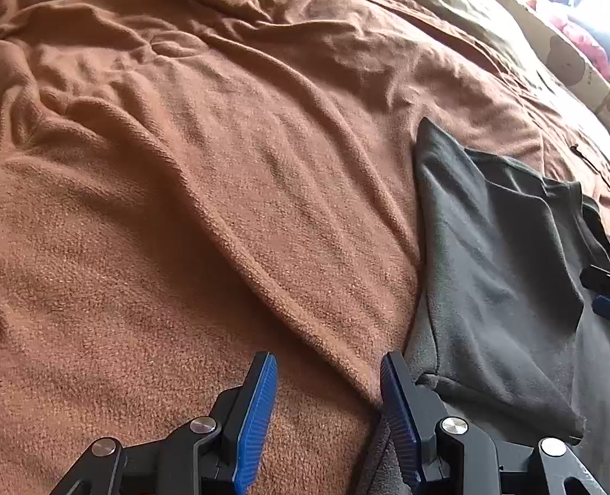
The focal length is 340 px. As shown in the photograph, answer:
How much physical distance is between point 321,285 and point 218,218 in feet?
0.190

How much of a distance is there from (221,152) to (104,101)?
85 millimetres

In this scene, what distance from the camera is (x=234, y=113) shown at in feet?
0.704

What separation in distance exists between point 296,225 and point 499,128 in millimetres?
291

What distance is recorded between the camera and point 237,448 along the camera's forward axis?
2.57 inches

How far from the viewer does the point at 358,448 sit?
12.1cm

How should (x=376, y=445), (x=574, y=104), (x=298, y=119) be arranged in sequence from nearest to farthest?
(x=376, y=445) → (x=298, y=119) → (x=574, y=104)

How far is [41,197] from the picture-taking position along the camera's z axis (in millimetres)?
130

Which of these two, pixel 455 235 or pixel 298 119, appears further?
pixel 298 119

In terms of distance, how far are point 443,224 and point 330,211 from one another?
2.87 inches

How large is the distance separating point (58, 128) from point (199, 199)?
108 millimetres

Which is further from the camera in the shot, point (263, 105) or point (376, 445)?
point (263, 105)

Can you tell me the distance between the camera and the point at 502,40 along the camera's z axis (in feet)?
1.728

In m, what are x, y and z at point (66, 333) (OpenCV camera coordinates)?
(-0.094, 0.032, 0.107)

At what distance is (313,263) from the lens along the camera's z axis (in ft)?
0.553

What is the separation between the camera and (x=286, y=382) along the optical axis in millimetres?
129

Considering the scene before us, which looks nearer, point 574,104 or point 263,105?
point 263,105

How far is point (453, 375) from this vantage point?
14.3 cm

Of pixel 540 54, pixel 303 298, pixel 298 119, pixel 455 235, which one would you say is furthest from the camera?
pixel 540 54

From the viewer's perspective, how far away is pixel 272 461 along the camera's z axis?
0.108 m

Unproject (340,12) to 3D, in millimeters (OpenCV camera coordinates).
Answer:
(35, -262, 313)

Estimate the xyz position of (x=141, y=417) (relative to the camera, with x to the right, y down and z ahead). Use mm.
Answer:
(-60, 60, 101)

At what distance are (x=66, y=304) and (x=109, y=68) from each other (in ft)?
0.630
